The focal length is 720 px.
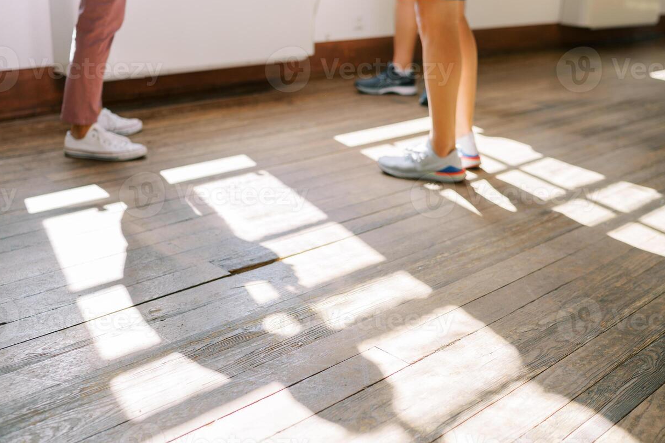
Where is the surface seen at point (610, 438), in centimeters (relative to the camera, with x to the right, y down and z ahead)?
(39, 30, 101)

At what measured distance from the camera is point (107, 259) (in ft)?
5.02

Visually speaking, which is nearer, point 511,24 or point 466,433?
point 466,433

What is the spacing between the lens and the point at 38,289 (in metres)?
1.38

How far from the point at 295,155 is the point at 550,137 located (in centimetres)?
98

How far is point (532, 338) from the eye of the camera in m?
1.27

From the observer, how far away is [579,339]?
127cm

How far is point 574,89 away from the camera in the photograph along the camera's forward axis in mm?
3497

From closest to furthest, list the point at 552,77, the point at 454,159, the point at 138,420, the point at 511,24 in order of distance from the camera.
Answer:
the point at 138,420
the point at 454,159
the point at 552,77
the point at 511,24

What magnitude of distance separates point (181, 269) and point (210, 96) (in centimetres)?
166

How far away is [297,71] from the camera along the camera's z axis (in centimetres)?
341

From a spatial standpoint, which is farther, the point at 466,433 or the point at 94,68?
the point at 94,68

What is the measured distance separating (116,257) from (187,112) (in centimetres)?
131

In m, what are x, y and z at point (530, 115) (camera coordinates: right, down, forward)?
(0.81, -0.43, 2.94)

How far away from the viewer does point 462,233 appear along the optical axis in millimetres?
1720

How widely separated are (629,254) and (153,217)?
1127mm

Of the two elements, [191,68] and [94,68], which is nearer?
[94,68]

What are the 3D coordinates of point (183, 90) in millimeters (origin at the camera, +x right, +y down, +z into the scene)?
(-631, -556, 3024)

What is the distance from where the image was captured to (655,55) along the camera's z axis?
470 centimetres

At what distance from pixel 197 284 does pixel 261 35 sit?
1824mm

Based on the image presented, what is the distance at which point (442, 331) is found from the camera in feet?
4.21

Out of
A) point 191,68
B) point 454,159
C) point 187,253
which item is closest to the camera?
point 187,253

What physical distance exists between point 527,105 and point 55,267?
2.25 m
